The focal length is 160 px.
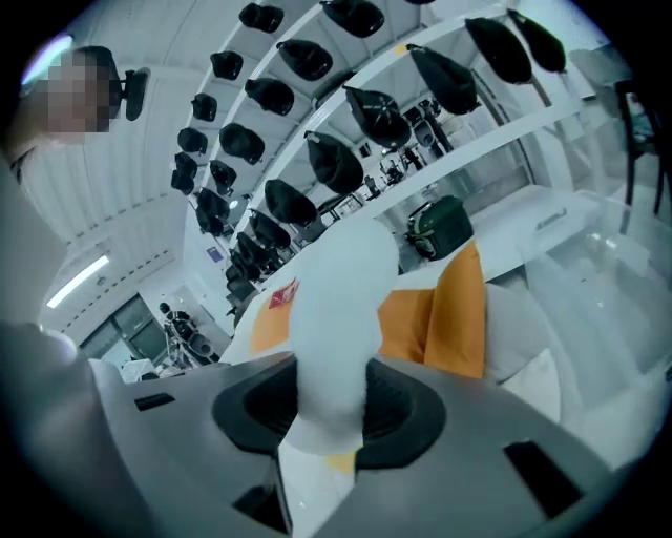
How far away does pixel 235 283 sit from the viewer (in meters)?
1.927

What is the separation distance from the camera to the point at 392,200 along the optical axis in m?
0.503

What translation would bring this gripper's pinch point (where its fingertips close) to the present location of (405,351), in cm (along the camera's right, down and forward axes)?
(20.0, 14.6, 25.9)

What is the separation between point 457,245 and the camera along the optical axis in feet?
2.284

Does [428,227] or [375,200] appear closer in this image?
[375,200]

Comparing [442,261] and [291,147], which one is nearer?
[291,147]

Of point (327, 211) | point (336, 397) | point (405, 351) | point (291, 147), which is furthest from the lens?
point (327, 211)

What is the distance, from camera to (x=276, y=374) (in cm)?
7.2

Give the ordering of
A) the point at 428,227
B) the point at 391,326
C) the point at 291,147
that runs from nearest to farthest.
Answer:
the point at 391,326 → the point at 291,147 → the point at 428,227

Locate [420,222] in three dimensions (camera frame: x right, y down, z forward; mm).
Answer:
(466, -272, 743)

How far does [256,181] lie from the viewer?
124.7cm

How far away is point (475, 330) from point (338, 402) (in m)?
0.289

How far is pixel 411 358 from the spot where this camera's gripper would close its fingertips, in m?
0.357

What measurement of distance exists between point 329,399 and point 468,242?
0.959 metres

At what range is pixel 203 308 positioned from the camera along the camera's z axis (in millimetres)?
2900

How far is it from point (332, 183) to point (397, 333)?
51.1 cm

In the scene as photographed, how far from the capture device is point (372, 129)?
367 mm

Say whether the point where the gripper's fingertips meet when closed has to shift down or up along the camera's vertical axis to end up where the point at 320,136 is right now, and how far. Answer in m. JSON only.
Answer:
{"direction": "up", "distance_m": 0.511}

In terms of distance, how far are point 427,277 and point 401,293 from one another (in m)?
0.126

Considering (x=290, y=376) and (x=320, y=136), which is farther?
(x=320, y=136)

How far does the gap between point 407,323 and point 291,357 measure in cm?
40.6

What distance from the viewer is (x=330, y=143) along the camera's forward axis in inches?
16.38

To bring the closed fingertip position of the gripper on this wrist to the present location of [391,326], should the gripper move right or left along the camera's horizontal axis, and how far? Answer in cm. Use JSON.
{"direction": "right", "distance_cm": 18.4}

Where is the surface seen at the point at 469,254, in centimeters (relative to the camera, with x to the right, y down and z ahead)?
(30.5, -4.3, 28.3)

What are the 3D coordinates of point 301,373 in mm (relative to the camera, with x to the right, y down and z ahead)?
(-19, 65, 94)

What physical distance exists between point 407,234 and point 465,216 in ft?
1.162

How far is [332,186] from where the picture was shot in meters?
0.507
